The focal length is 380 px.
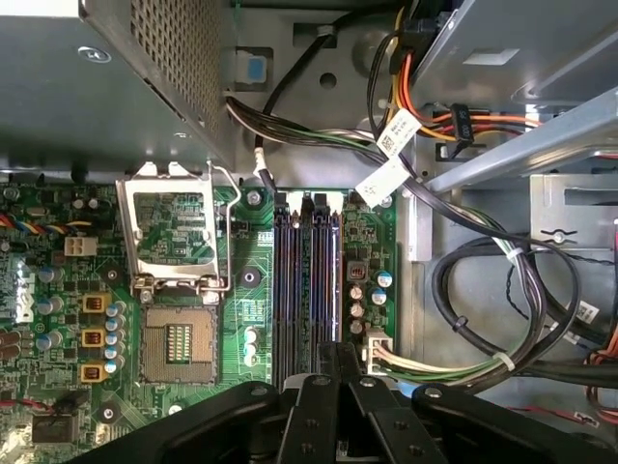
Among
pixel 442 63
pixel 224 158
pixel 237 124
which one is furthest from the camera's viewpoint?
pixel 237 124

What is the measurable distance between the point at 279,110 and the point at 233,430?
0.174 meters

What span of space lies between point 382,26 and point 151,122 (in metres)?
0.159

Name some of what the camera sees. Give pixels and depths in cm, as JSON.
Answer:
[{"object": "motherboard", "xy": [241, 291], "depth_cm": 20.8}]

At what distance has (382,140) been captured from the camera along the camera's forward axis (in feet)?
0.578

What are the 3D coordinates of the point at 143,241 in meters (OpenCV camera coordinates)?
(-0.090, 0.003, 0.206)

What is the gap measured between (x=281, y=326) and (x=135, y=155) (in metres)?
0.110

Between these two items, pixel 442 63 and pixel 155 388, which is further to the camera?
pixel 155 388

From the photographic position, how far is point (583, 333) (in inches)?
7.30

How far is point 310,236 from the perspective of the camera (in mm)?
203

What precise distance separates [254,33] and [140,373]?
7.93 inches

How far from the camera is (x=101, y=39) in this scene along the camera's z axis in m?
0.076

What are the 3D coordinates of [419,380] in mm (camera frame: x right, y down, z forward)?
(48, 63, 166)

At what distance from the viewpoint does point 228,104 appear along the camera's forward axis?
0.196 meters

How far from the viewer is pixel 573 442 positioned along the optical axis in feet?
0.262

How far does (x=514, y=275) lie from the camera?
221 mm

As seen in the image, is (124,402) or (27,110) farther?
(124,402)

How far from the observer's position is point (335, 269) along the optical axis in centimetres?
19.6
